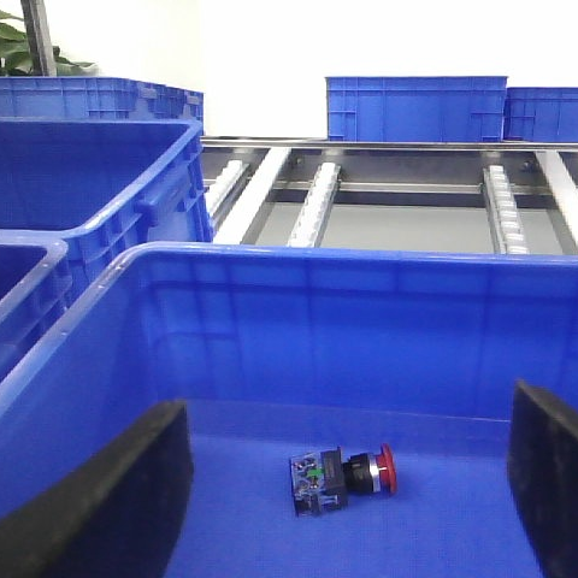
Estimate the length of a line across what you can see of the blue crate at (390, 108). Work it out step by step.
Physical span ≈ 39.1 cm
Edges: (328, 109), (502, 109)
Apparent span = 502 - 328 = 174 px
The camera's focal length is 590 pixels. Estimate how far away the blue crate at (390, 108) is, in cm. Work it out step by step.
Distance = focal length · physical span / apparent span = 590 · 39.1 / 174 = 132.6 cm
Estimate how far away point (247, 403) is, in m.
0.527
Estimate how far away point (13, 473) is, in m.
0.322
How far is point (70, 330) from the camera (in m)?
0.376
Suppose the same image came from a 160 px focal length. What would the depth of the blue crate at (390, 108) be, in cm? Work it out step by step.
Distance = focal length · physical span / apparent span = 160 · 39.1 / 174 = 36.0 cm
